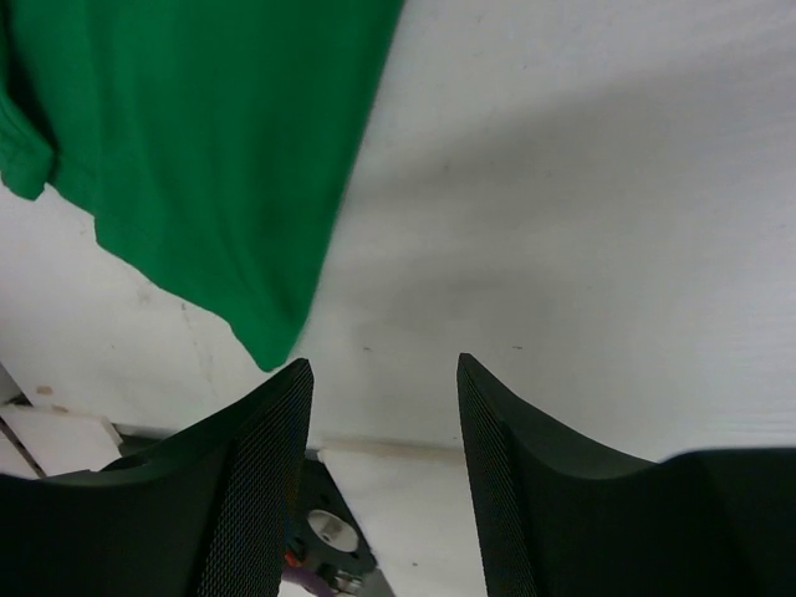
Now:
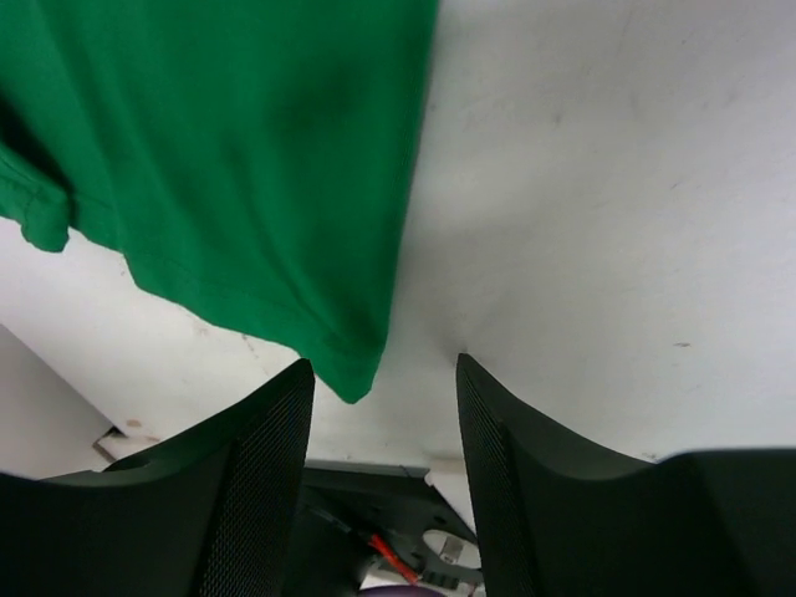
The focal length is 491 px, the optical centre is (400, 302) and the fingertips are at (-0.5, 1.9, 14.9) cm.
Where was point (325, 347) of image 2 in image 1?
[254, 319]
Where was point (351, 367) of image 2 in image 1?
[273, 339]
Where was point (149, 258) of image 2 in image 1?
[117, 222]
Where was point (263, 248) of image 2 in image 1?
[219, 228]
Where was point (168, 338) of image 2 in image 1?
[109, 299]
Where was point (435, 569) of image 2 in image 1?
[315, 556]
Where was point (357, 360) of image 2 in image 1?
[279, 334]
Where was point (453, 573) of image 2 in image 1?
[331, 560]
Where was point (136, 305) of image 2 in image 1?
[88, 263]
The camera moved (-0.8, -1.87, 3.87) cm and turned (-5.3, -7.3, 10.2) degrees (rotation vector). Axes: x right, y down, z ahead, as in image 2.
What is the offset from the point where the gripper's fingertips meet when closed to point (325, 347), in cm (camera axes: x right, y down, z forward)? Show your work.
Same point in image 1: (254, 319)
Lens distortion: small
Corrected for the turn = (254, 319) rotated by (5.3, 7.3, -10.2) degrees = (321, 293)
Disparity in y = 293 − 347 = -54 px
Pixels from centre = 293 − 302 = -9 px
Depth = (focal length × move down − pixels from centre × move ahead) / disparity = (491 × (-1.87) − (-9) × 3.87) / (-54) = (-918.17 − (-34.83)) / (-54) = -883.34 / (-54) = 16.4 cm
Right of the camera = (x − centre x) × depth / focal length = (325 − 400) × 16.4 / 491 = -2.5 cm
Down from the camera = (y − centre y) × depth / focal length = (347 − 302) × 16.4 / 491 = 1.5 cm
From the fingertips = (right, down, depth) − fingertips = (-2.5, 1.5, 16.4) − (-0.5, 1.9, 14.9) = (-2.0, -0.4, 1.5) cm
Is that point where the fingertips would close? maybe
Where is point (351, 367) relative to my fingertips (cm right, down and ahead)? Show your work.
Same point in image 1: (273, 339)
Lens distortion: small
Corrected for the turn = (273, 339) rotated by (5.3, 7.3, -10.2) degrees = (342, 309)
Disparity in y = 309 − 367 = -58 px
Pixels from centre = 309 − 302 = 7 px
Depth = (focal length × move down − pixels from centre × move ahead) / disparity = (491 × (-1.87) − 7 × 3.87) / (-58) = (-918.17 − 27.09) / (-58) = -945.26 / (-58) = 16.3 cm
Right of the camera = (x − centre x) × depth / focal length = (351 − 400) × 16.3 / 491 = -1.6 cm
Down from the camera = (y − centre y) × depth / focal length = (367 − 302) × 16.3 / 491 = 2.2 cm
From the fingertips = (right, down, depth) − fingertips = (-1.6, 2.2, 16.3) − (-0.5, 1.9, 14.9) = (-1.1, 0.3, 1.4) cm
Is that point where the fingertips would close? maybe
